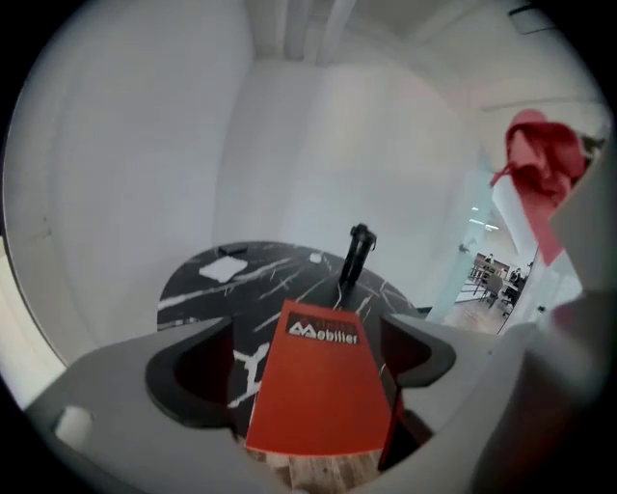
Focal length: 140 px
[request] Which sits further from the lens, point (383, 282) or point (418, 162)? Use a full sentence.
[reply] Comparing point (418, 162) with point (383, 282), the object at greater depth is point (418, 162).
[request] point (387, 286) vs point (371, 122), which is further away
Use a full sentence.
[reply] Looking at point (387, 286) and point (371, 122), the one further back is point (371, 122).
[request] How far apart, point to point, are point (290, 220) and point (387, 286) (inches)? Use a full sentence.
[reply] The direct distance between point (290, 220) and point (387, 286) works out to 28.6 in.
